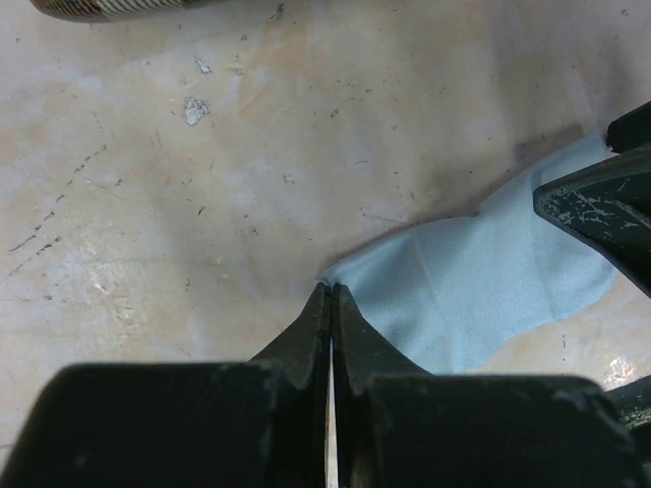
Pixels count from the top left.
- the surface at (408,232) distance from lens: 15.1 cm.
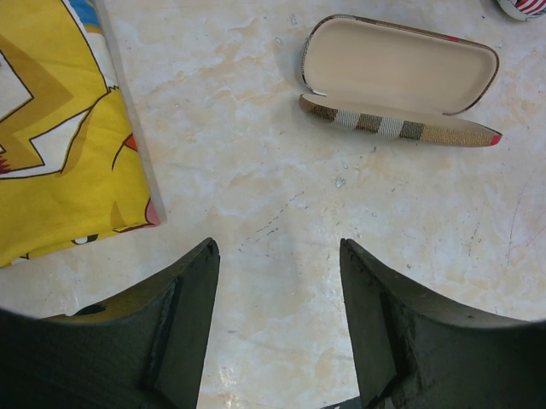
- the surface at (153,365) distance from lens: 7.4 cm.
